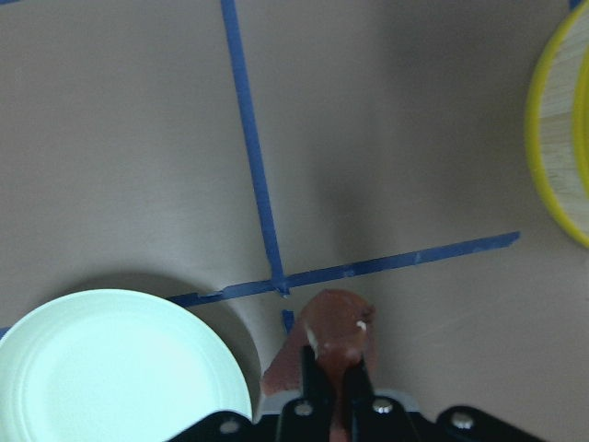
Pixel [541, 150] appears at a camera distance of 29.3 cm.
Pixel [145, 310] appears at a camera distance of 30.6 cm.
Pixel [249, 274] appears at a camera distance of 32.3 cm.
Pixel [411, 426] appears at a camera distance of 10.8 cm.
